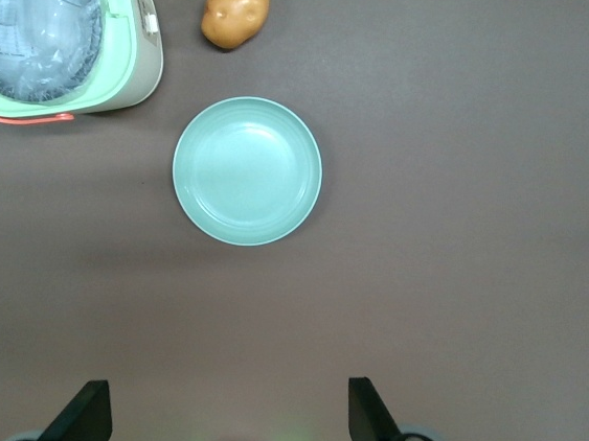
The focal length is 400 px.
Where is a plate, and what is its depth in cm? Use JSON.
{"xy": [246, 162], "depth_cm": 54.7}
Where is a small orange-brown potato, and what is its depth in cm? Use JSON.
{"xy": [236, 7], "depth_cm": 45.1}
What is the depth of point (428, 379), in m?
0.646
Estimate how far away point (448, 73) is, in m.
0.519
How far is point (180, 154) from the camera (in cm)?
53.5
